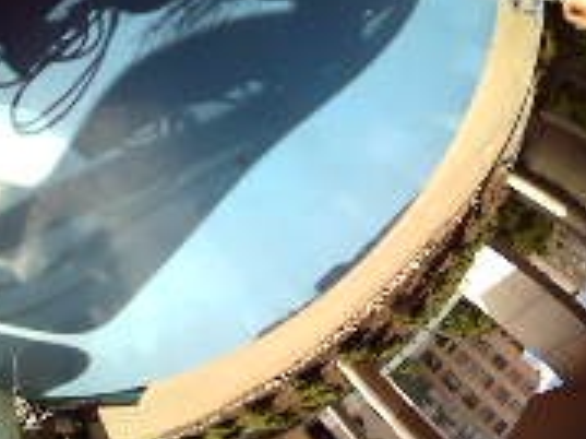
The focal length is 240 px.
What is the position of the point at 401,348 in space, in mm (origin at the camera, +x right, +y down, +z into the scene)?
(2646, 3238, 5659)

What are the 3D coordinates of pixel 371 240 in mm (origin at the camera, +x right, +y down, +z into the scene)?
(104, 30, 329)

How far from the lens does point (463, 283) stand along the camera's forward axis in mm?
5320

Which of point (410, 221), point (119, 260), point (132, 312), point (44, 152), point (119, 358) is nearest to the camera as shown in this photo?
point (44, 152)

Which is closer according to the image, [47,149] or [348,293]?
[47,149]

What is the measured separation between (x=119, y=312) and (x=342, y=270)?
0.846 ft

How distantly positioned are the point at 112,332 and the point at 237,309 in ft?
0.380

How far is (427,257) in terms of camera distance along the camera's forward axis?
4.707 metres

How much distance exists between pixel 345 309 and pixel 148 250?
123.42 inches

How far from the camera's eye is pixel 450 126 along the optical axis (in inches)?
11.16

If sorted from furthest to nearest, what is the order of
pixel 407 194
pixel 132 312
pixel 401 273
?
pixel 401 273 > pixel 407 194 > pixel 132 312

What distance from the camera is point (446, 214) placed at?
357.5cm

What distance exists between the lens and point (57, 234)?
0.313ft

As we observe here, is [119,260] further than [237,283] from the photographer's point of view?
No

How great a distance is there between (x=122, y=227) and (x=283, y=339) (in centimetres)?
262.6

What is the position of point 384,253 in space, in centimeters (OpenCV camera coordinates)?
(96.8, 38.7, 262.5)

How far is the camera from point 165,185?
0.378 feet

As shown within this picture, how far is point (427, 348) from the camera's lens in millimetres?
5572

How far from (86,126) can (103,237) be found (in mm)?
65

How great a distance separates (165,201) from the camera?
0.122 metres

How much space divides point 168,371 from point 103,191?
0.907 feet

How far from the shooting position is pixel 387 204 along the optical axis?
29.0 centimetres

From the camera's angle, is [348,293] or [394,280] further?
[394,280]
